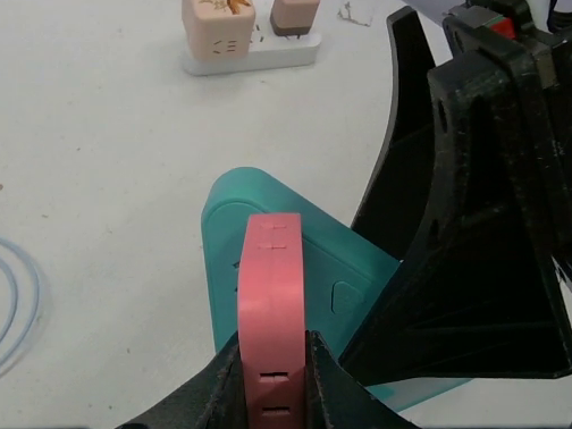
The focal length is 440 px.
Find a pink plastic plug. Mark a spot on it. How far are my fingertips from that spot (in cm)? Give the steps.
Where the fingertips would meet: at (281, 336), depth ≈ 14.8 cm
Pink plastic plug: at (271, 316), depth ≈ 11.1 cm
Ahead = object depth - fingertip depth = 11.1 - 14.8 = -3.7 cm
Right of the fingertips ≈ 0.0 cm
Down from the fingertips ≈ -1.1 cm
Distance = √(ahead² + right² + down²) = √((-3.7)² + 0.0² + (-1.1)²) = 3.9 cm
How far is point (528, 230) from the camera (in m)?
0.11
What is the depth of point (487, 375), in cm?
14.8
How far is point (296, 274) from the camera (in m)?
0.12
